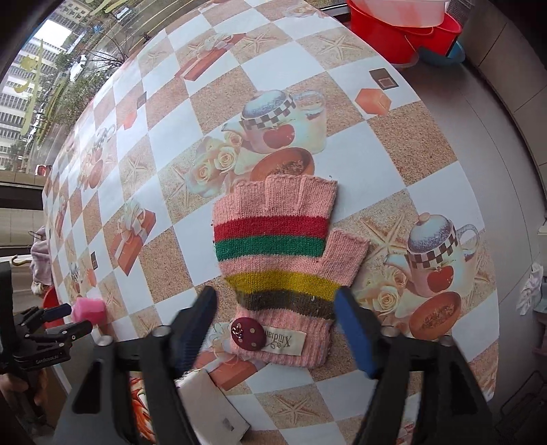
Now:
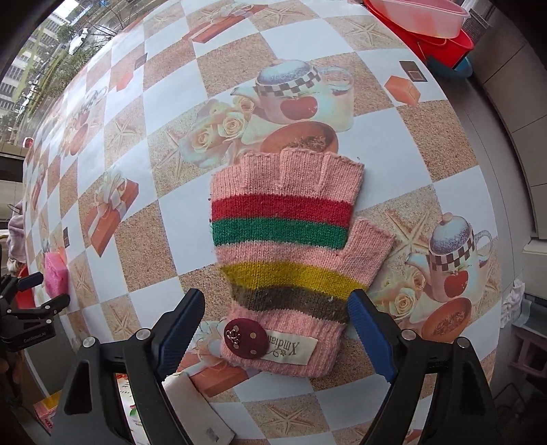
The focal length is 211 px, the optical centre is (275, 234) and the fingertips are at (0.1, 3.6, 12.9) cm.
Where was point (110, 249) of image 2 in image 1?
[136, 268]
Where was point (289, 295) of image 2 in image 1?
[280, 297]
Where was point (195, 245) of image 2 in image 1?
[206, 261]
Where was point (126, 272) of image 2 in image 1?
[151, 287]
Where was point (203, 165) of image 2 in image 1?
[206, 195]
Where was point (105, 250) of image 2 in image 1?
[131, 270]
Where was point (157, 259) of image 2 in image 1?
[176, 274]
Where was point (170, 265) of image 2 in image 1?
[187, 279]
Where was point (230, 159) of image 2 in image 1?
[227, 188]
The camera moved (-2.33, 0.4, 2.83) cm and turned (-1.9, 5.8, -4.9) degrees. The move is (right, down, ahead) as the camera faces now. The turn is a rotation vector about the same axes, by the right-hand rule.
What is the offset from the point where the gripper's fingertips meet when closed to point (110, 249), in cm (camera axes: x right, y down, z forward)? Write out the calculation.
Same point in image 1: (136, 268)
Lens distortion: too large to triangulate
Depth: about 15.9 cm
Right of the camera: about -16.0 cm
Down from the camera: about 1.5 cm
From the fingertips = (right, down, depth) - fingertips = (-16.0, 1.5, 15.9) - (0.1, 3.6, 12.9) = (-16.1, -2.1, 3.0) cm
Between the fingers? no
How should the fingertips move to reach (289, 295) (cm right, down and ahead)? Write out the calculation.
Same point in image 1: (280, 297)
Lens distortion: small
Without the rotation = (280, 297) rotated by (1.9, -5.8, 4.9) degrees = (254, 289)
Parallax in x = 254 - 289 = -35 px
Pixels from centre = 254 - 275 = -21 px
Depth = (focal length * move right - pixels from centre * move ahead) / parallax = (211 * (-2.33) - (-21) * 2.83) / (-35) = (-491.63 - (-59.43)) / (-35) = -432.2 / (-35) = 12.3 cm
Right of the camera = (x - centre x) * depth / focal length = (289 - 275) * 12.3 / 211 = 0.8 cm
Down from the camera = (y - centre y) * depth / focal length = (295 - 234) * 12.3 / 211 = 3.6 cm
From the fingertips = (right, down, depth) - fingertips = (0.8, 3.6, 12.3) - (0.1, 3.6, 12.9) = (0.7, 0.0, -0.6) cm
Between the fingers? yes
